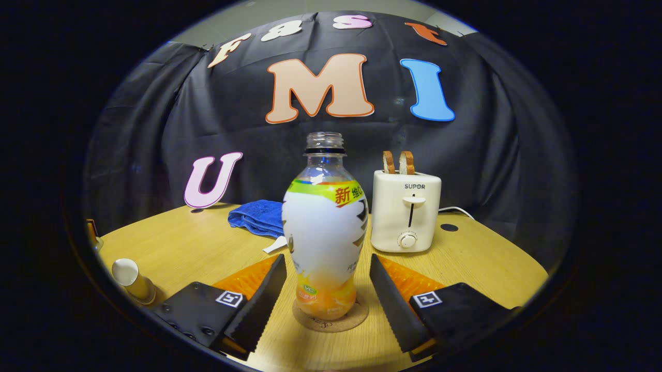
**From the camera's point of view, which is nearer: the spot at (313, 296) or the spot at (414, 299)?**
The spot at (414, 299)

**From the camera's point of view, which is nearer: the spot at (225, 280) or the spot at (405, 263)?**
The spot at (225, 280)

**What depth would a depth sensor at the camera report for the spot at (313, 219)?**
About 9.6 centimeters

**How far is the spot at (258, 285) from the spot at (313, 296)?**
About 5.9 centimeters

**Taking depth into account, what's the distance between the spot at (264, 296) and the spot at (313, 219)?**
About 6.8 centimeters

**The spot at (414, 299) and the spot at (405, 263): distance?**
About 21.4 centimeters

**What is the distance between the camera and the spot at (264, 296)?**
About 7.8 centimeters

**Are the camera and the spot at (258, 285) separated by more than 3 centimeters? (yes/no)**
Yes

